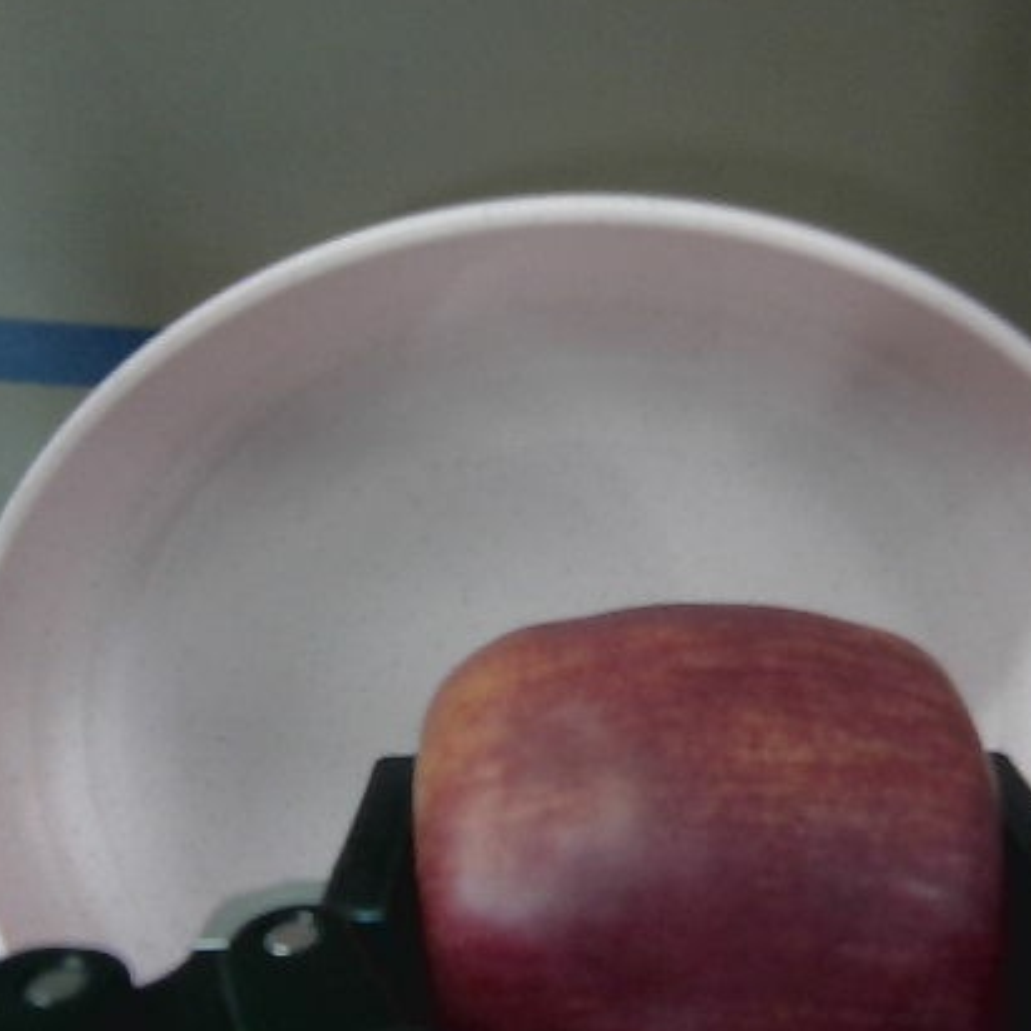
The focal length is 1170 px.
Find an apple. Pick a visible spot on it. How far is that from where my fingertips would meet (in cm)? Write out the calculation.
Where the fingertips would meet: at (692, 812), depth ≈ 15.9 cm
Apple: at (706, 821), depth ≈ 11.5 cm
Forward = object depth - fingertip depth = 11.5 - 15.9 = -4.4 cm
Right of the fingertips ≈ -0.2 cm
Down from the fingertips ≈ -1.0 cm
Distance = √(forward² + right² + down²) = √((-4.4)² + (-0.2)² + (-1.0)²) = 4.5 cm
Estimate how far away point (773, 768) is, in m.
0.118
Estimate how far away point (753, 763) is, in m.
0.118
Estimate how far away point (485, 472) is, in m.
0.181
